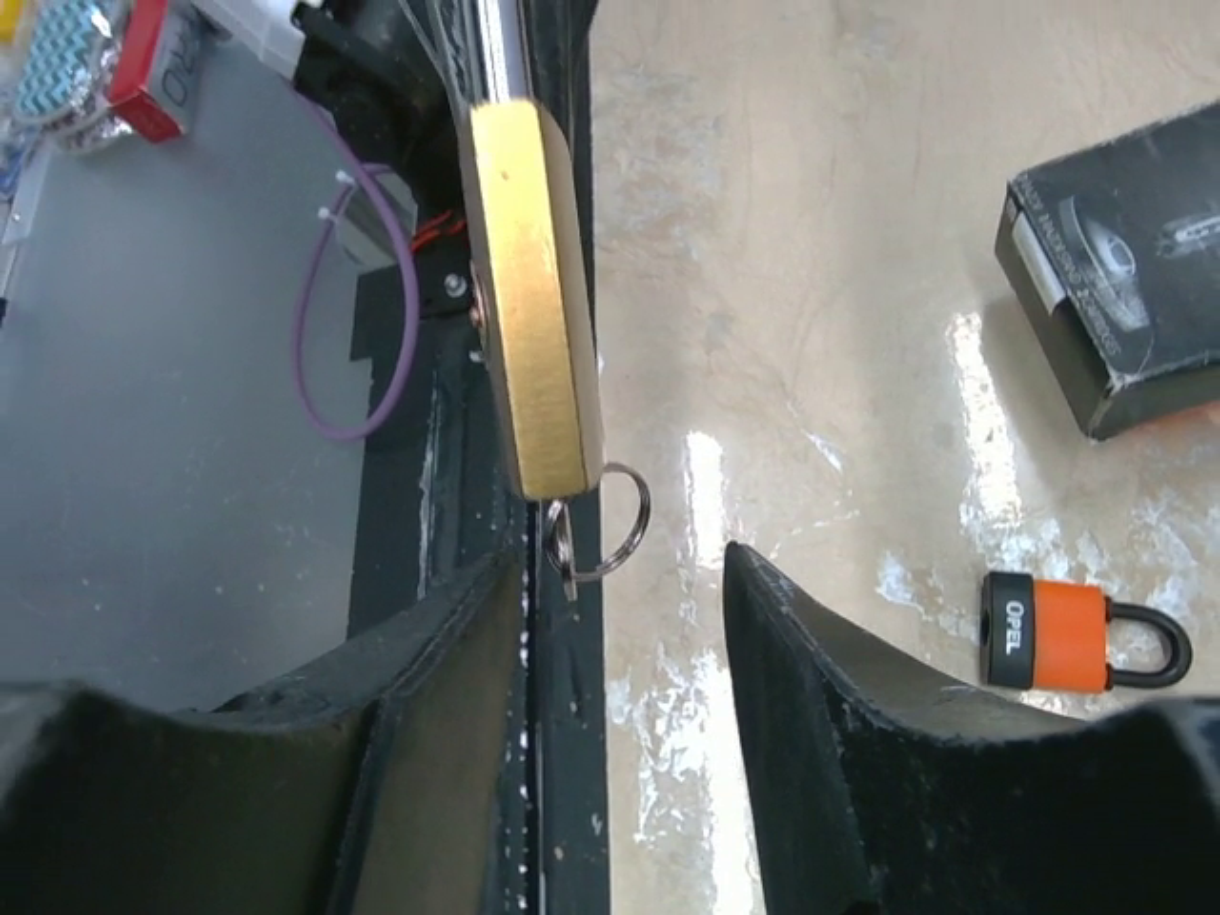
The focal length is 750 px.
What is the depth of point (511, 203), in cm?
10.0
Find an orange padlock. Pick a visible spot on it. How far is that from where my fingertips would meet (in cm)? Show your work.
Where the fingertips would meet: at (618, 559), depth: about 14.9 cm
Orange padlock: at (1043, 628), depth: about 28.8 cm
Ahead = object depth - fingertip depth = 28.8 - 14.9 = 13.9 cm
Right of the fingertips: about 16.4 cm
Down from the fingertips: about 4.4 cm
Straight-line distance = sqrt(ahead^2 + right^2 + down^2) = sqrt(13.9^2 + 16.4^2 + 4.4^2) = 21.9 cm
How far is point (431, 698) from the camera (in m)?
0.082
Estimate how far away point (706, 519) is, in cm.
37.4
